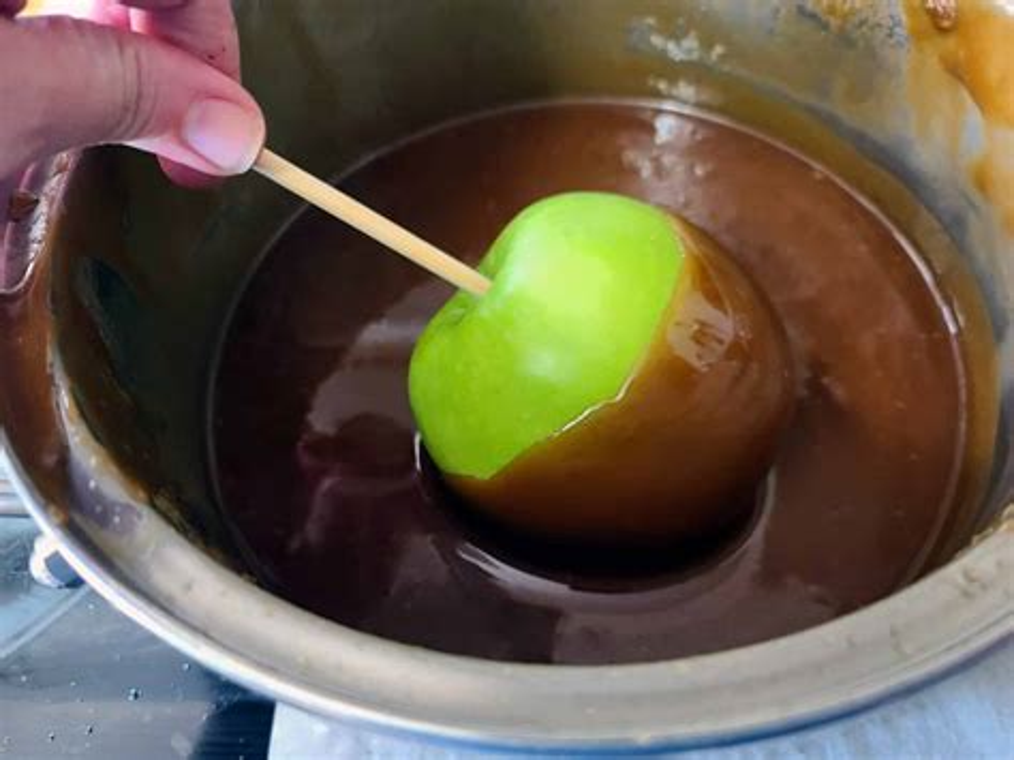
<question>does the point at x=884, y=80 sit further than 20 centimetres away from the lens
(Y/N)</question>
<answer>Y</answer>
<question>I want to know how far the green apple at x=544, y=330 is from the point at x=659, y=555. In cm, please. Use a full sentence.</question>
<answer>The segment joining the green apple at x=544, y=330 and the point at x=659, y=555 has a length of 6.2 centimetres.</answer>
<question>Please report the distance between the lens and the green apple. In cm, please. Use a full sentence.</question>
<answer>Seen from the camera, the green apple lies at a depth of 39.2 centimetres.</answer>
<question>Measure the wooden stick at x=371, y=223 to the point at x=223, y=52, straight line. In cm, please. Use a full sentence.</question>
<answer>The distance of the wooden stick at x=371, y=223 from the point at x=223, y=52 is about 5.4 centimetres.</answer>
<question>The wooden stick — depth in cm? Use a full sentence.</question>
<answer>In camera coordinates, the wooden stick has a depth of 39.4 centimetres.</answer>
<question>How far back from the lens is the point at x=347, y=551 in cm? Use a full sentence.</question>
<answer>The point at x=347, y=551 sits 42.6 centimetres from the camera.</answer>
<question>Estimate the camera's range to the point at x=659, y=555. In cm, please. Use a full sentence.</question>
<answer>From the viewpoint of this photo, the point at x=659, y=555 is 41.7 centimetres away.</answer>
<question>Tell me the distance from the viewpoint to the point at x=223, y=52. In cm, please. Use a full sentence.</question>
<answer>The z-distance from the camera to the point at x=223, y=52 is 40.9 centimetres.</answer>
